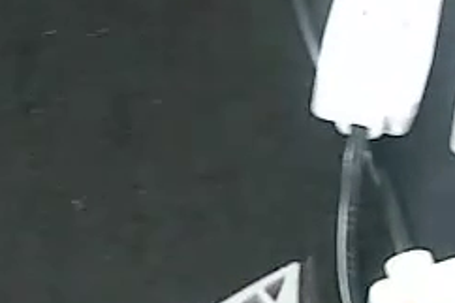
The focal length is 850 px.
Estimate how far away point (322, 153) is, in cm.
24.6
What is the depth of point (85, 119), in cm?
24.9
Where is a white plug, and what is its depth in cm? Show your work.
Position in the image: (382, 23)
Edges: (321, 39), (429, 66)
Apparent span = √((429 - 321)² + (66 - 39)²) = 111 px
Physical span ≈ 3.1 cm
Distance from the camera = focal length · physical span / apparent span = 850 · 3.1 / 111 = 23.7 cm
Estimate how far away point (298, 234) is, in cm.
23.3
